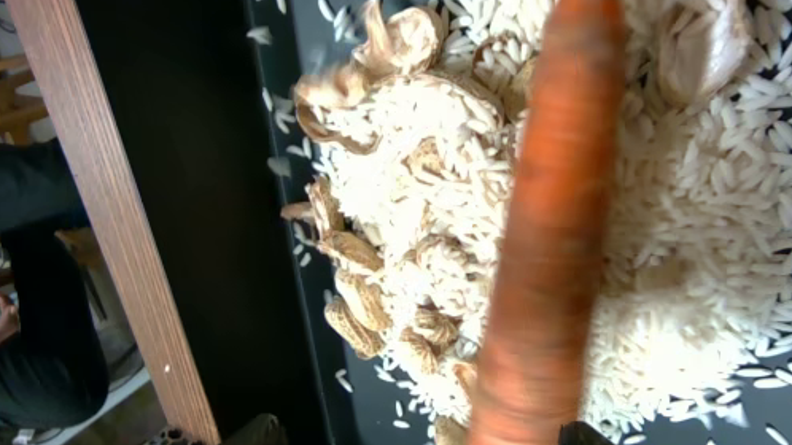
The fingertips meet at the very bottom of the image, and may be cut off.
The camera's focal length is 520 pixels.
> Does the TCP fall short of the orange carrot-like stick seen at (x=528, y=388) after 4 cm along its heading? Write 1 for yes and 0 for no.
0
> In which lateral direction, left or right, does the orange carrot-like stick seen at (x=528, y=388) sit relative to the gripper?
It's right for the orange carrot-like stick seen at (x=528, y=388).
